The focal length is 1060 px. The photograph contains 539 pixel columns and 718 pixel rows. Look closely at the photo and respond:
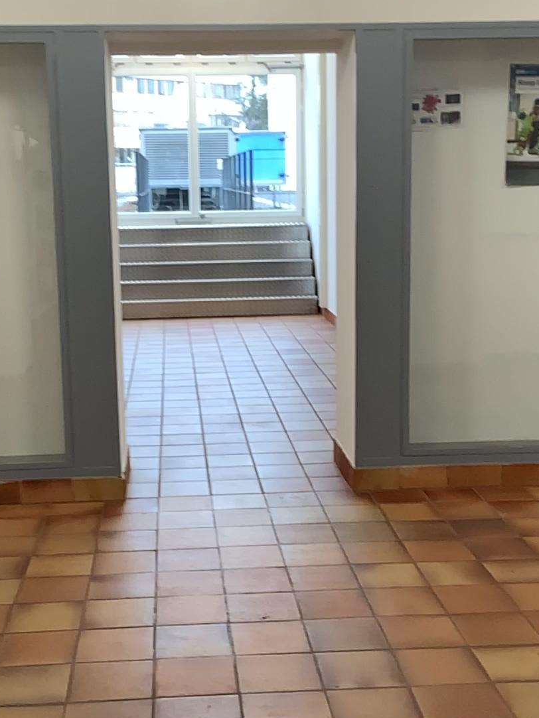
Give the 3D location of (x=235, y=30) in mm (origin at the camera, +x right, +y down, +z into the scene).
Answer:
(-159, -1523, 4864)

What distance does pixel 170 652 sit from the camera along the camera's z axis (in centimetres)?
340

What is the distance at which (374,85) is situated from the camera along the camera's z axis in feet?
16.2

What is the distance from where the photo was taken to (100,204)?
15.9 ft

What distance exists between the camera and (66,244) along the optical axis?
15.9 feet

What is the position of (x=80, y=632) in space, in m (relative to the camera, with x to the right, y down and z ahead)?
(-0.63, 0.91, 3.54)

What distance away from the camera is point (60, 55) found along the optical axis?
15.5 ft

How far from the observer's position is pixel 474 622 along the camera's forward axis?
360 centimetres

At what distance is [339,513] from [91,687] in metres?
1.82

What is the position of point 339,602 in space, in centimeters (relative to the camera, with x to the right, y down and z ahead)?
(25, 86, 378)

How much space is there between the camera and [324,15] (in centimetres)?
479

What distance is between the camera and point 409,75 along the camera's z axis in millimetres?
4909

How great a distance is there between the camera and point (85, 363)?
4.94 m
